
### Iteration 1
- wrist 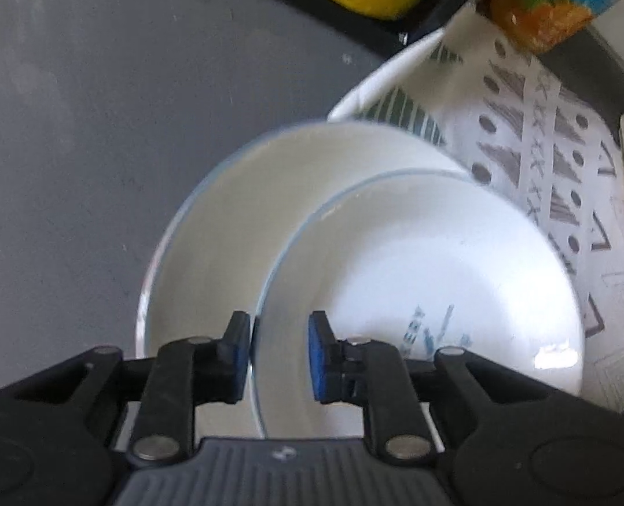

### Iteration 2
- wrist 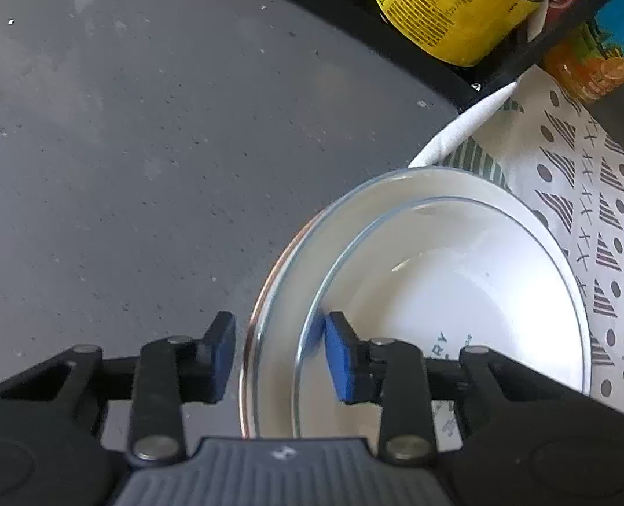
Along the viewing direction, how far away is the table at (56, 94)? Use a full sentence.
The range from the camera to the table at (56, 94) is 0.187 meters.
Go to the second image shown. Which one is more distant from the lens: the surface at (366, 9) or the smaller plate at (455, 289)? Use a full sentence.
In terms of distance to the camera, between the surface at (366, 9) and the smaller plate at (455, 289) the larger belongs to the surface at (366, 9).
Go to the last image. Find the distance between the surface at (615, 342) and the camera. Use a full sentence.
From the lens, the surface at (615, 342) is about 0.298 meters away.
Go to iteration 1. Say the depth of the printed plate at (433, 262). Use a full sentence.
The printed plate at (433, 262) is at a depth of 0.203 meters.
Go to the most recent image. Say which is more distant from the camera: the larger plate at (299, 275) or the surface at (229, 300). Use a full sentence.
Looking at the larger plate at (299, 275) and the surface at (229, 300), the one further back is the surface at (229, 300).
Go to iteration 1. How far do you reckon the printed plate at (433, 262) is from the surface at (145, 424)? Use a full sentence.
The printed plate at (433, 262) and the surface at (145, 424) sit about 0.165 meters from each other.
